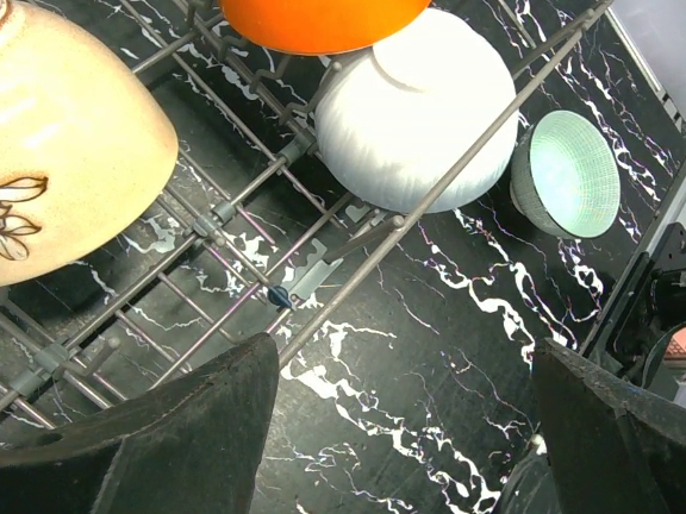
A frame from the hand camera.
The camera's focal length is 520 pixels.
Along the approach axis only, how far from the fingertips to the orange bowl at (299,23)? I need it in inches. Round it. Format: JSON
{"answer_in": 7}
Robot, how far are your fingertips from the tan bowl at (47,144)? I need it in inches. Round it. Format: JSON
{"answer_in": 5}
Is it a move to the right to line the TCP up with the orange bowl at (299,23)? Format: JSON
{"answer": false}
